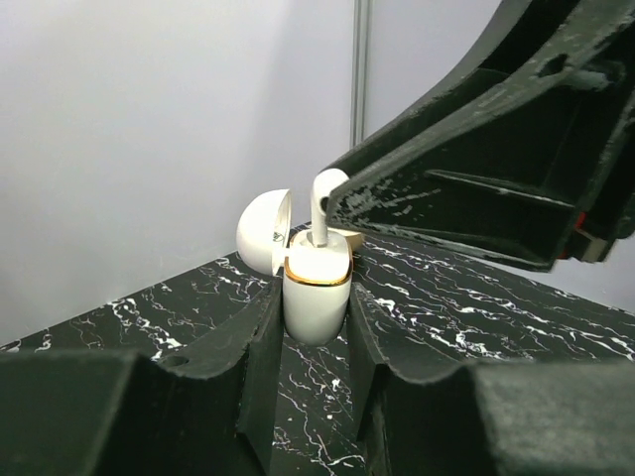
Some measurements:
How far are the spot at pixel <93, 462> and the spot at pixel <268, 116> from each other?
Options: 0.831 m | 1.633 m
0.831 m
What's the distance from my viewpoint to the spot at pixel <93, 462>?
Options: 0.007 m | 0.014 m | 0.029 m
0.029 m
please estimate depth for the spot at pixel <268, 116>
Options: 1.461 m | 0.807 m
0.807 m
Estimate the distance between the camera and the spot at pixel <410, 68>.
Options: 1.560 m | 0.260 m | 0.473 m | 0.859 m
0.859 m
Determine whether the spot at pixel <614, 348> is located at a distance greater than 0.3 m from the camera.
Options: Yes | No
Yes
